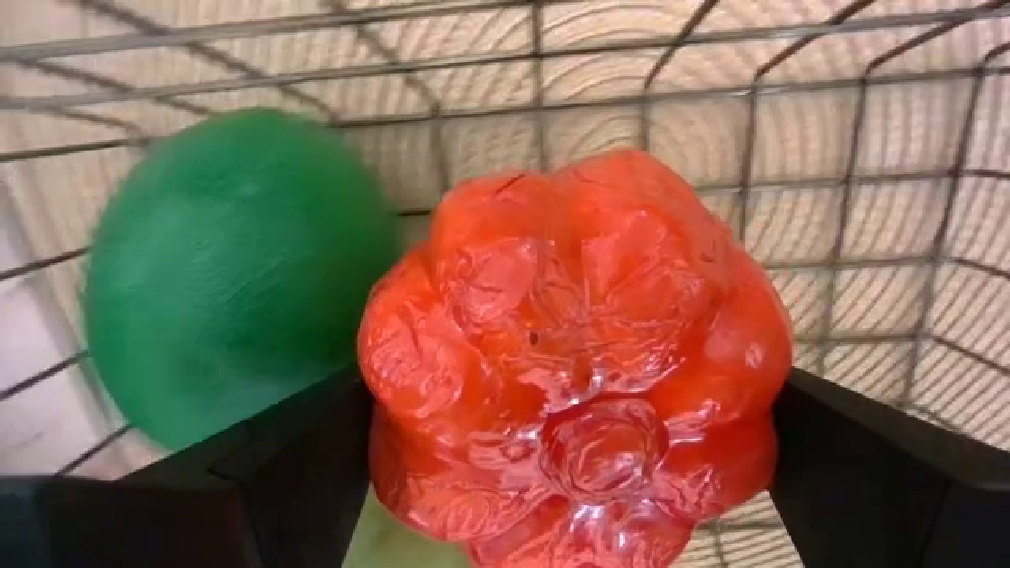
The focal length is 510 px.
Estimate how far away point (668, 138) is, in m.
0.14
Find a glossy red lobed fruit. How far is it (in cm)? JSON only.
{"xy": [576, 347], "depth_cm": 7.4}
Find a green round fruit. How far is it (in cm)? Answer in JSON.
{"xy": [229, 292], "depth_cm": 9.4}
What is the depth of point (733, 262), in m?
0.08
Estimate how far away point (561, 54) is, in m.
0.14
